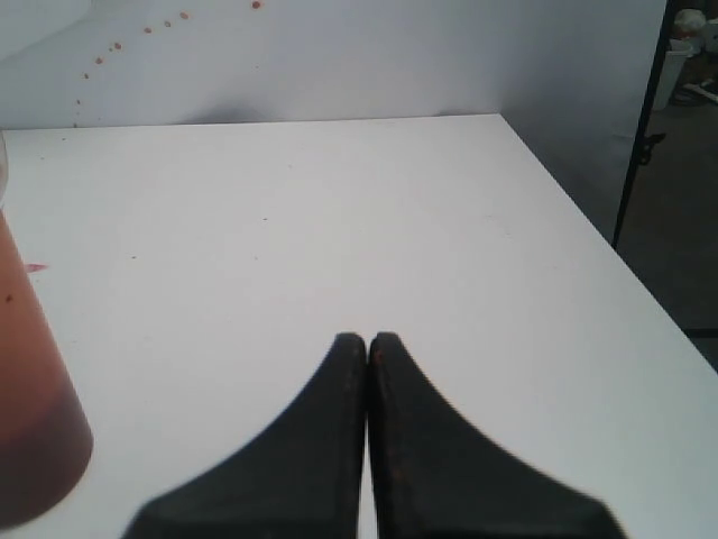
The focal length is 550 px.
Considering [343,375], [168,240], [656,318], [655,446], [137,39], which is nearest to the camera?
[343,375]

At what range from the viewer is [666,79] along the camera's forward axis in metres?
3.056

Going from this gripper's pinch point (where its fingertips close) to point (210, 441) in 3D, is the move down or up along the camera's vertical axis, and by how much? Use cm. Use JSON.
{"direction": "down", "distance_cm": 7.2}

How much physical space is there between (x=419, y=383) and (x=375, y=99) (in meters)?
0.642

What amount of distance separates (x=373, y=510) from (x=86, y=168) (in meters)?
0.481

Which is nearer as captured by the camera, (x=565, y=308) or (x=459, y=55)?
(x=565, y=308)

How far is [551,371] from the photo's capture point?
13.69 inches

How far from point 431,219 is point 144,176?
11.79 inches

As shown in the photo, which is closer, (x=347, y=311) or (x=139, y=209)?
(x=347, y=311)

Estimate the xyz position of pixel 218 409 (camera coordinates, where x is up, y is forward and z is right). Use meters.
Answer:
(-0.094, 0.320, -0.081)

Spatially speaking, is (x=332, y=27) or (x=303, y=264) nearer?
(x=303, y=264)

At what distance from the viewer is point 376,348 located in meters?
0.108

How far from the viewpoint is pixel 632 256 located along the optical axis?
1797 mm

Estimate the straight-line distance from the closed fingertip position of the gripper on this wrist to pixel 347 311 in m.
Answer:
0.275

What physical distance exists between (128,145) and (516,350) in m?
0.495

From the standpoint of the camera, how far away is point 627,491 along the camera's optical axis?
0.915 feet

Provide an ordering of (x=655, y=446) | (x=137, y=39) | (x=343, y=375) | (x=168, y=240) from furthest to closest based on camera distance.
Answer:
(x=137, y=39) > (x=168, y=240) > (x=655, y=446) > (x=343, y=375)

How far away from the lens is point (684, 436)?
0.307 m

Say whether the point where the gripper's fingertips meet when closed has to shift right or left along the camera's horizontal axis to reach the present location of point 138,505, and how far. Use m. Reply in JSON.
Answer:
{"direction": "left", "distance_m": 0.108}

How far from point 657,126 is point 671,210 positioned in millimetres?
908

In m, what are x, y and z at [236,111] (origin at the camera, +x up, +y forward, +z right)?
(0.169, 0.696, -0.154)

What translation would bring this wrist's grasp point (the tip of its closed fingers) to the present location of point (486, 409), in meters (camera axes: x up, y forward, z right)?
(-0.061, 0.202, 0.072)

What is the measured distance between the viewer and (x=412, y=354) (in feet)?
1.178

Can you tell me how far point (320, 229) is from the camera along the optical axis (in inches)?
19.25

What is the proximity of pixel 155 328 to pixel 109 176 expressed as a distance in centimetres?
26.0

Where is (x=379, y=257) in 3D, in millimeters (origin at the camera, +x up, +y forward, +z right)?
(-9, 451, 17)

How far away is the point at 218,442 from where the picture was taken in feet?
0.989
